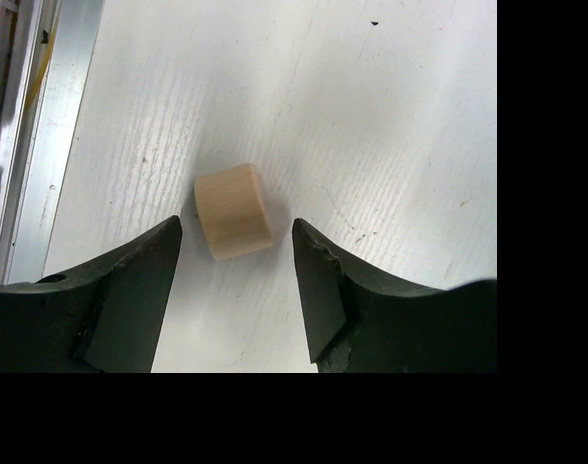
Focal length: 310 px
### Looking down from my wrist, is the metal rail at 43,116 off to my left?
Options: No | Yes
Yes

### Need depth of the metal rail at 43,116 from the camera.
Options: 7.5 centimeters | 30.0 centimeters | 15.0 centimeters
15.0 centimeters

